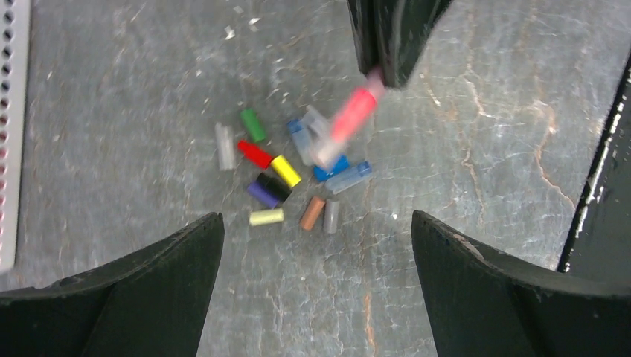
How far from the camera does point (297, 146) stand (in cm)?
30.0

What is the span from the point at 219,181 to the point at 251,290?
0.366ft

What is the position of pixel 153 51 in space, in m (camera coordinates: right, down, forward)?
(-0.156, -0.119, 0.298)

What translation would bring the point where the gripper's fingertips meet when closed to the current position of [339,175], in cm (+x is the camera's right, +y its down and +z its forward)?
(1.9, -2.3, 14.5)

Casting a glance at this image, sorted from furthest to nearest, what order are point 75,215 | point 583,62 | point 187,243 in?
point 75,215, point 583,62, point 187,243

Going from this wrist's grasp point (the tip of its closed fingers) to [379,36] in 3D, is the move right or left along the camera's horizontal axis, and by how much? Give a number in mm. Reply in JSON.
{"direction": "right", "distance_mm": 25}

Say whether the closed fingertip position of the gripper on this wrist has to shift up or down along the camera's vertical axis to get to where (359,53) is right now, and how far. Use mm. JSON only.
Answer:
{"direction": "up", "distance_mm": 73}

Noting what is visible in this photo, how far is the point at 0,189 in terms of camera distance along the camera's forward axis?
0.294 meters

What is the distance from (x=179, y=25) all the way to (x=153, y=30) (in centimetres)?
2.5

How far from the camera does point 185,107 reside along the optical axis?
0.988 feet

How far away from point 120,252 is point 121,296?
29.3 centimetres

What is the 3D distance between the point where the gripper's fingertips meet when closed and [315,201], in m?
0.146

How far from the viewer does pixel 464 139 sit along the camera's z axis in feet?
0.960

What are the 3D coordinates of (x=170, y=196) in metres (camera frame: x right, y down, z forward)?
(-0.146, 0.017, 0.310)

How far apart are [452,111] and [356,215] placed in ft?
0.424

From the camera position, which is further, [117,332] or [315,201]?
[315,201]

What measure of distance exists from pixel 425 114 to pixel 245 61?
0.172m

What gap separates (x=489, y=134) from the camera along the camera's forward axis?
0.956 feet

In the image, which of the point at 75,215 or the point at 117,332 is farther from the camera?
the point at 75,215

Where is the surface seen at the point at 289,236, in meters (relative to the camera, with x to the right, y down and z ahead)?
(-0.029, 0.055, 0.308)

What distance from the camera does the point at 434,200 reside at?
0.981 feet

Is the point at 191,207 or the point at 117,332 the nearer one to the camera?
the point at 117,332

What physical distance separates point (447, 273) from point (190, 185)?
0.263m

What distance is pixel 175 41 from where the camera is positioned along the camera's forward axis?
296 millimetres

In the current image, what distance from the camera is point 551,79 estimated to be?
0.934ft

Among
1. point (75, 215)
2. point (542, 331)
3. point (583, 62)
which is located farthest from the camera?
point (75, 215)

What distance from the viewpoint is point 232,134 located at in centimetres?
29.9
